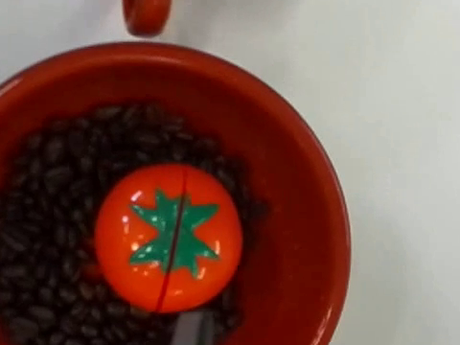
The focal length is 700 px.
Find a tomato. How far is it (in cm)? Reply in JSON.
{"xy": [168, 230], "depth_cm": 25.3}
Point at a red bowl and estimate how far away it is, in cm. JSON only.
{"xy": [291, 278], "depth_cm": 29.9}
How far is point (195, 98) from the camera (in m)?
0.27
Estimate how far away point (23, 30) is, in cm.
27.9
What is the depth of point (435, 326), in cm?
37.5
